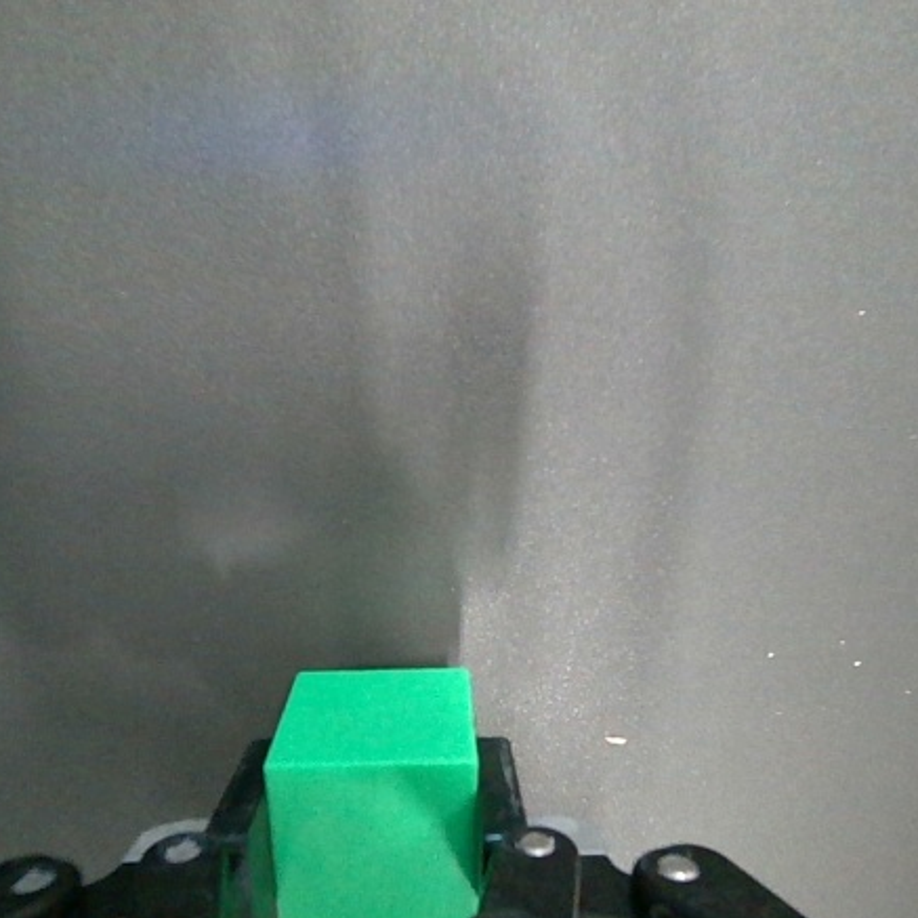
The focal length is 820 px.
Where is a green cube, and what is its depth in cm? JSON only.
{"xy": [372, 761], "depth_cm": 13.5}
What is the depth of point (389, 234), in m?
0.150
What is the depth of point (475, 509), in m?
0.169
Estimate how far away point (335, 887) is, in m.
0.138
